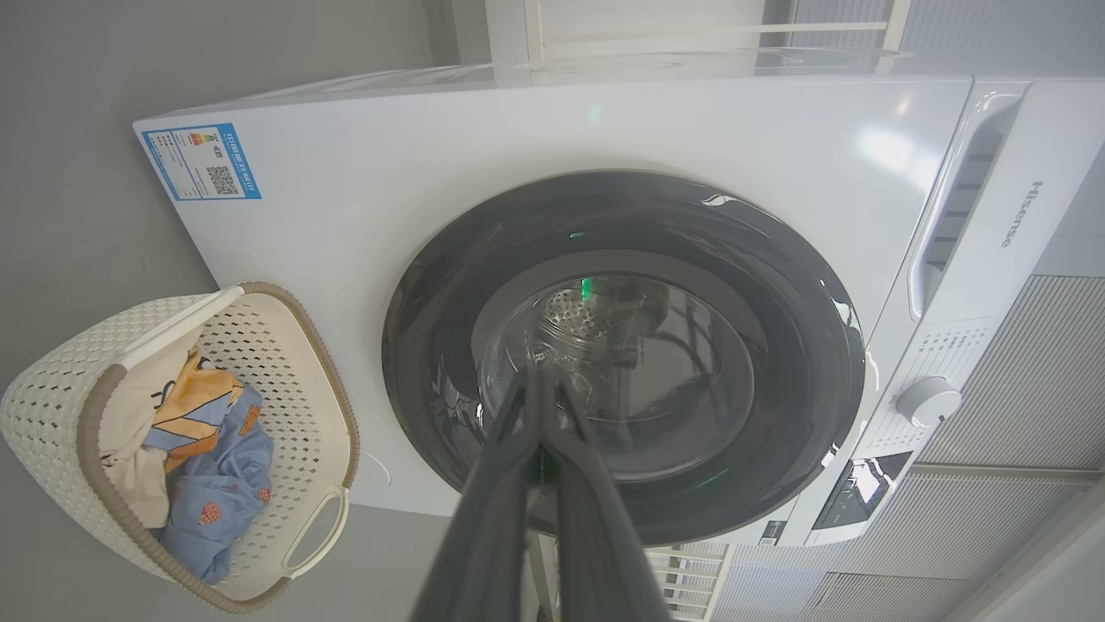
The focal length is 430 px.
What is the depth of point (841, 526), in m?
0.53
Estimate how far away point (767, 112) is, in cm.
29.3
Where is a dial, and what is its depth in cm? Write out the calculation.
Pixel: (929, 401)
Opposite edges: (907, 421), (949, 382)
Size in the image = √((949 − 907)² + (421 − 382)²) = 57 px
Actual size ≈ 5.1 cm
Distance from the camera = focal length × actual size / size in the image = 430 × 5.1 / 57 = 38.5 cm
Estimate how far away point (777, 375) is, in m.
0.40
